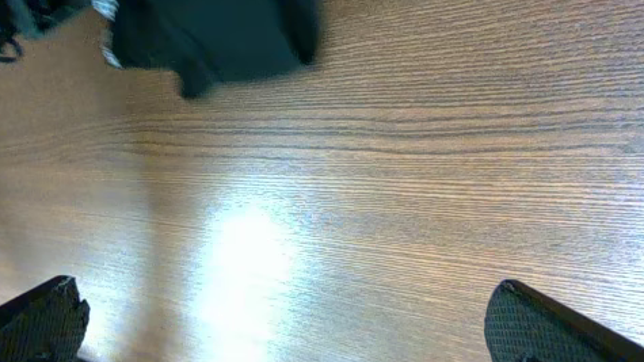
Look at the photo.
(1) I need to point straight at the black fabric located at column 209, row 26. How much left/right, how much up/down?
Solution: 0.052 m left / 0.018 m up
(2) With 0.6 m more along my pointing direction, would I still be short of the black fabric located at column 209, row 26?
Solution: No
